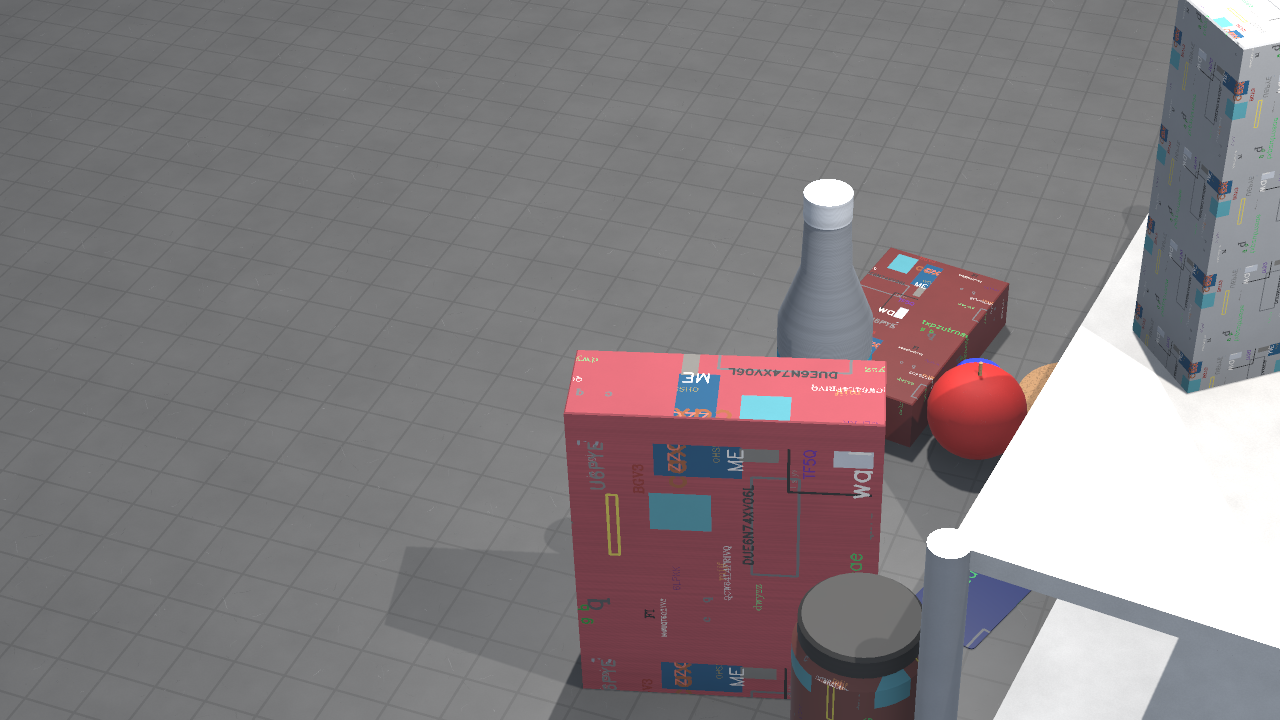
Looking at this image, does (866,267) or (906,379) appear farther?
(866,267)

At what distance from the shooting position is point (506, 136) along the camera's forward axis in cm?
174.8

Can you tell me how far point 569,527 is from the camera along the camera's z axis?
1358 millimetres

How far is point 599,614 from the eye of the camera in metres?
1.203

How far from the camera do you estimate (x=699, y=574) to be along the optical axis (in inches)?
46.28

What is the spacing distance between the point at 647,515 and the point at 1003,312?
453 millimetres

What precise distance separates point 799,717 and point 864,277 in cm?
48.6

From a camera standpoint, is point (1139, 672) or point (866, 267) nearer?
point (1139, 672)

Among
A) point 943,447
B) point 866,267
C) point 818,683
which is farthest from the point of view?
point 866,267

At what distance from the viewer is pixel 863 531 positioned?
3.749 feet

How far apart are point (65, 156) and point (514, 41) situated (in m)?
0.410

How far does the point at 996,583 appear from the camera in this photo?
4.271 feet

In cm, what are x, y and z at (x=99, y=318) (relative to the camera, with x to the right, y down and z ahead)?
(-40.7, -3.1, 156.0)

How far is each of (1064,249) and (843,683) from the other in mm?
631

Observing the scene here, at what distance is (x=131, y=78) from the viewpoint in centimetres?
184.8

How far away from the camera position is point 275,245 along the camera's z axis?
64.17 inches

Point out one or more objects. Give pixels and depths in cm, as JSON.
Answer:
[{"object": "box", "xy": [715, 510], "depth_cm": 114.5}]

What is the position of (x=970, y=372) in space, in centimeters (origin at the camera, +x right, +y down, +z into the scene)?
(21.9, 0.8, 137.5)
